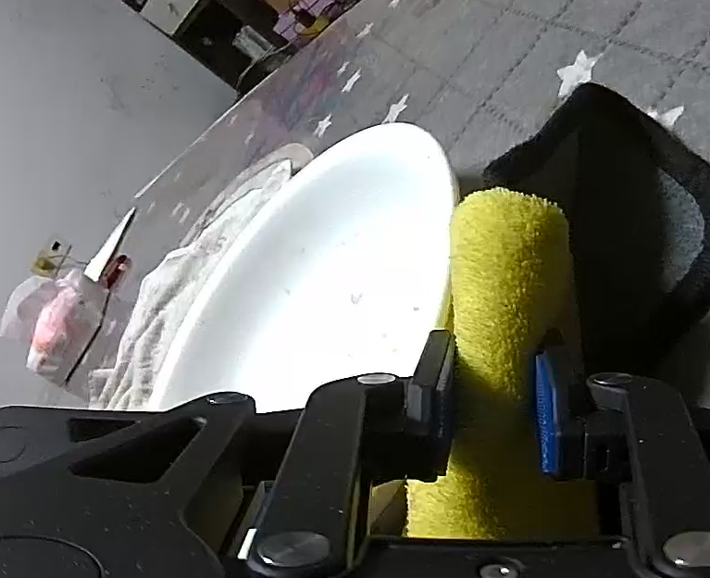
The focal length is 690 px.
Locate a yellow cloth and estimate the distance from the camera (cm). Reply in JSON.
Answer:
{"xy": [508, 286], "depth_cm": 11.9}

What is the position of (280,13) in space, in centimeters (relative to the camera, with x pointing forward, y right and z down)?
(263.0, -32.8, -108.8)

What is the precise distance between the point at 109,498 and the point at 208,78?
10.164 ft

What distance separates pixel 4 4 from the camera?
2383 mm

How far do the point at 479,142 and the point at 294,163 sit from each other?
23.6 centimetres

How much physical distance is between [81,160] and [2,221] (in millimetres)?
425

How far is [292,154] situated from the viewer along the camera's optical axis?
534 mm

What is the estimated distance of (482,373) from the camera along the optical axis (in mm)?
116

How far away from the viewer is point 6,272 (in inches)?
87.41

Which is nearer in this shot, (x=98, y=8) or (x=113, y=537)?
(x=113, y=537)

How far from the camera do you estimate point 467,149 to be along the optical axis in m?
0.31

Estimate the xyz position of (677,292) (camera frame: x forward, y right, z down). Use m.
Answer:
(0.175, 0.087, 0.003)

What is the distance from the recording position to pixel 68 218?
243.1 centimetres

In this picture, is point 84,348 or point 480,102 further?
point 84,348

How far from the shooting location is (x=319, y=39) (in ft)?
2.21

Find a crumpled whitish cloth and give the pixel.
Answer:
(175,295)

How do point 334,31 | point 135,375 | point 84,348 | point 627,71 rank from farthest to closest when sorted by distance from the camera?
point 84,348 → point 334,31 → point 135,375 → point 627,71

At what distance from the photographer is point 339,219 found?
0.30 metres

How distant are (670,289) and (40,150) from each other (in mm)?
2625
